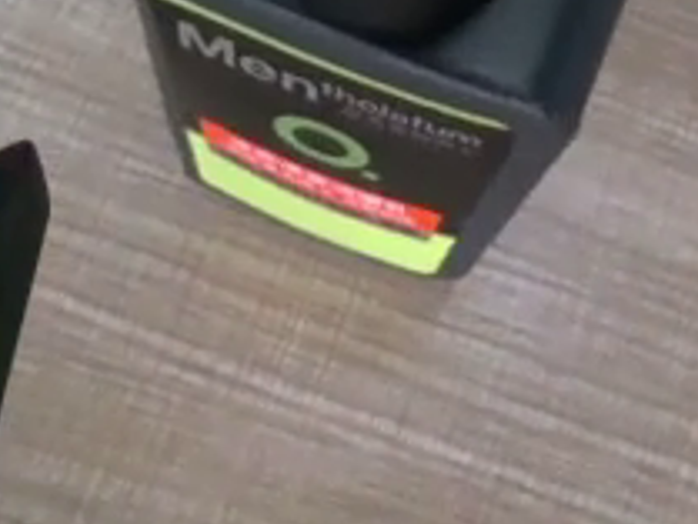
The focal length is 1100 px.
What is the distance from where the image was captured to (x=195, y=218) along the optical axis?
23.0 centimetres

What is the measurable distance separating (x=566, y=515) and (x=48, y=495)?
10.3cm

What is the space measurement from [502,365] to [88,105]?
0.104m

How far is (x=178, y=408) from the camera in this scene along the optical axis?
22.2 centimetres

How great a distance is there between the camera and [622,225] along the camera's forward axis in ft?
0.769

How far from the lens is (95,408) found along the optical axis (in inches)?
8.71

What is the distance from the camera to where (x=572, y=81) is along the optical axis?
0.136 m

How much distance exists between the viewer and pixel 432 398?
225 mm

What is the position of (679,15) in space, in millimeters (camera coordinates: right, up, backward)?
(76, 57, -245)

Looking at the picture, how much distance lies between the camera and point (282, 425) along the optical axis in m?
0.222

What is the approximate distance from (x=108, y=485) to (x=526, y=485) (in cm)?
8.3

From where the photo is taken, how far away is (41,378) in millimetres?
222

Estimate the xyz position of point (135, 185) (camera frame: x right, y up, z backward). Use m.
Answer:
(-0.045, 0.016, -0.231)

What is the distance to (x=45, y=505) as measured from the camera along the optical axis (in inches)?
8.52

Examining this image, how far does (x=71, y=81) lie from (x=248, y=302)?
6.1 cm

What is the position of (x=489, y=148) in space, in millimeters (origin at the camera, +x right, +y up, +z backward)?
(19, 16, -148)

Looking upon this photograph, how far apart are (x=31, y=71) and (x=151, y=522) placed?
0.322ft
